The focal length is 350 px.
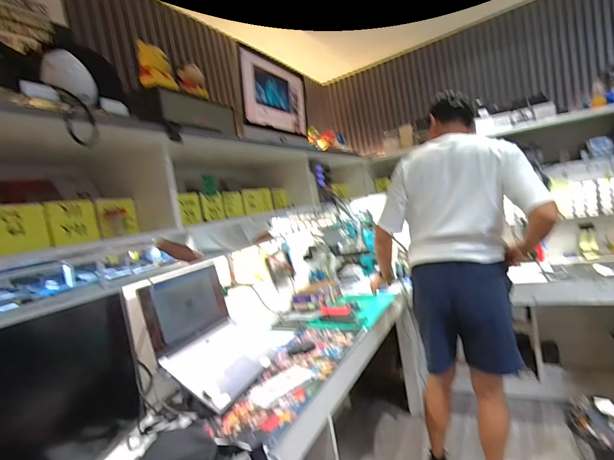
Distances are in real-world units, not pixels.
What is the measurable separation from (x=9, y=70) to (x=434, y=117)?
4.009 feet

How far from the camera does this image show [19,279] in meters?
2.231

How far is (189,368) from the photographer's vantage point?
1048 millimetres

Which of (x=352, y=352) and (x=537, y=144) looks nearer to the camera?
(x=352, y=352)

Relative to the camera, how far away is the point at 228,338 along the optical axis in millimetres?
1229

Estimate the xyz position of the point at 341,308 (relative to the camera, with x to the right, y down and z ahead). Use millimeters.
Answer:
(171, 373, 1639)

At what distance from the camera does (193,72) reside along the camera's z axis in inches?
45.67

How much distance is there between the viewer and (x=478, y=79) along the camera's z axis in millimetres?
1984

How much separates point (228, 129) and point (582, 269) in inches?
68.15

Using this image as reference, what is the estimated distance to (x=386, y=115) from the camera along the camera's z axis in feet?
7.391

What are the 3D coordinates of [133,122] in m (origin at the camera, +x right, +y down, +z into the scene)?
(-0.364, -0.230, 0.780)

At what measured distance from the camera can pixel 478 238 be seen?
1107 mm

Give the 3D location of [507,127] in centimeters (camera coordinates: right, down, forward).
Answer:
(102.1, -52.2, 165.6)

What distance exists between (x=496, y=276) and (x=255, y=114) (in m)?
1.100

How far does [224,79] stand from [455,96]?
3.323 feet

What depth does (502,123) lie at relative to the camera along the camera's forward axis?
1677 millimetres

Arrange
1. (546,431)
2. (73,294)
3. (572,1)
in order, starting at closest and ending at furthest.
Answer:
(546,431) → (572,1) → (73,294)

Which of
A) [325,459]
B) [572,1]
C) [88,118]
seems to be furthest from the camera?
[572,1]

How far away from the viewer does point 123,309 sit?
0.996 metres

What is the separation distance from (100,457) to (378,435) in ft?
4.545

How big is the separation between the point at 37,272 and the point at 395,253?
7.332ft

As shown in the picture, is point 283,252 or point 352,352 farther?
point 283,252

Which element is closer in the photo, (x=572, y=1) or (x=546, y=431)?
(x=546, y=431)
